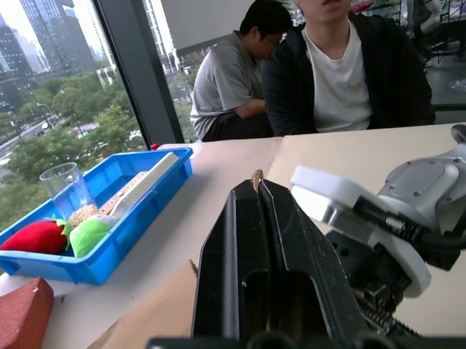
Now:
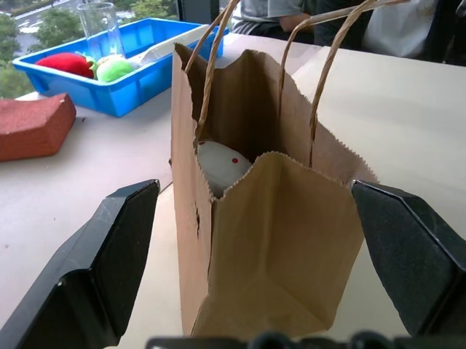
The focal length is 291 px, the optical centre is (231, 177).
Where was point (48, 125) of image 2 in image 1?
[21, 335]
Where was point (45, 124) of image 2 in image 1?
[17, 337]
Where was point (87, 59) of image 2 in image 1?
[58, 223]
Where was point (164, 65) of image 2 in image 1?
[139, 212]
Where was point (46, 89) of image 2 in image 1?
[17, 269]
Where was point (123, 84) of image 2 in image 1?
[100, 252]
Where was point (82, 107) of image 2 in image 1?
[59, 282]
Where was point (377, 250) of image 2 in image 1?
on the gripper
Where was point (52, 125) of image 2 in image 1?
[27, 331]
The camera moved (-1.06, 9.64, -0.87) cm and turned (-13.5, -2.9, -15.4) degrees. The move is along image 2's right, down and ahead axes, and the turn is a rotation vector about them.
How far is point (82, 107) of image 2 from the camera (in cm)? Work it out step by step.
In image 1: (59, 282)
Lens distortion: small
Corrected for the turn = (59, 282) rotated by (13.5, 2.9, 15.4) degrees = (73, 165)
Shift in y = 165 − 107 = 58 px
Pixels from centre = 165 − 177 = -12 px
Depth = (focal length × move down − pixels from centre × move ahead) ÷ shift = (291 × 9.64 − (-12) × (-0.87)) ÷ 58 = (2805.24 − 10.44) ÷ 58 = 2794.8 ÷ 58 = 48.2 cm
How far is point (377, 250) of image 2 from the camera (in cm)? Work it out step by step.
In image 1: it moves with the camera, so can't triangulate
Depth by eye ≈ 8.8 cm
